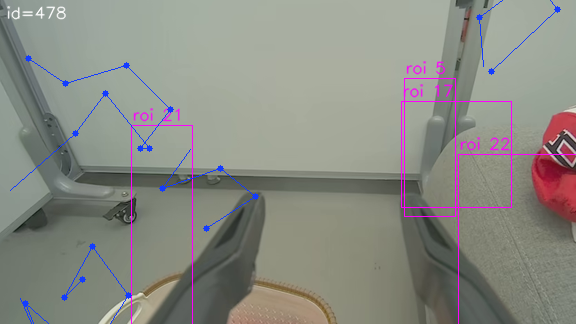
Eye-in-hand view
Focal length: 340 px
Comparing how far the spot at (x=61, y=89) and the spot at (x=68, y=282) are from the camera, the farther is the spot at (x=61, y=89).
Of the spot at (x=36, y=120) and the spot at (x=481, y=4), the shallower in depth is the spot at (x=481, y=4).
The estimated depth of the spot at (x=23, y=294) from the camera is 72.5 cm.
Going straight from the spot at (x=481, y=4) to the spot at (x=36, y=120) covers 102.0 cm.
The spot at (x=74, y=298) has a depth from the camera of 70.2 cm.
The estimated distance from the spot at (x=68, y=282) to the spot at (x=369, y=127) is 73.7 cm.
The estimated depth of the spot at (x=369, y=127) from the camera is 79.6 cm.
